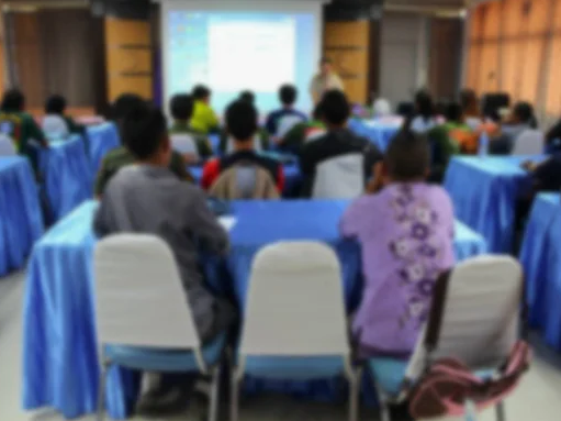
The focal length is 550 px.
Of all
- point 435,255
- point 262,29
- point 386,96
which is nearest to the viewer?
point 435,255

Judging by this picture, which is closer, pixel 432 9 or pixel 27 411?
pixel 27 411

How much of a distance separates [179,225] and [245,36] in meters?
7.98

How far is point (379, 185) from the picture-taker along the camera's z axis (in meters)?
2.07

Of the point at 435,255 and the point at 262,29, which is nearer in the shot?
the point at 435,255

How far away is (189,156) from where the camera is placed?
3588 millimetres

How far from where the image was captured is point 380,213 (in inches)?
67.0

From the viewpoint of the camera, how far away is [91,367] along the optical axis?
2.14 metres

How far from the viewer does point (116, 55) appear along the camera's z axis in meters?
9.76

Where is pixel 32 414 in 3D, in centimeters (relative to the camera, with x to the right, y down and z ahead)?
(-100, 82, 221)

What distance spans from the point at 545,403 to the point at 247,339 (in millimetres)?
1437

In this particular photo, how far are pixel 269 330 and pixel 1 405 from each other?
4.48 feet

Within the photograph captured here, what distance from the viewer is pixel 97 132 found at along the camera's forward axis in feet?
20.6

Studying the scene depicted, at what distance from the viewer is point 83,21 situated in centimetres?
1074

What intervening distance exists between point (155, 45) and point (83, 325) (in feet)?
28.1

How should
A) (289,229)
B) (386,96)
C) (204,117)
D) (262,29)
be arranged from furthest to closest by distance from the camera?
1. (386,96)
2. (262,29)
3. (204,117)
4. (289,229)

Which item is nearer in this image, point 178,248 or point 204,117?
point 178,248

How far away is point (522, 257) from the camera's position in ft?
10.1

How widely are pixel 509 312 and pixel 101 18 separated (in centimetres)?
961

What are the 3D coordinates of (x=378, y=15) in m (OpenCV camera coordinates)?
(1.78, -3.55, 10.02)

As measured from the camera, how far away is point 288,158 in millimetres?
3699

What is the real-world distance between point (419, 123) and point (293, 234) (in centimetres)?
418

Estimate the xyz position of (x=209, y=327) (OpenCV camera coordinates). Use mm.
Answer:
(-235, 383, 1809)
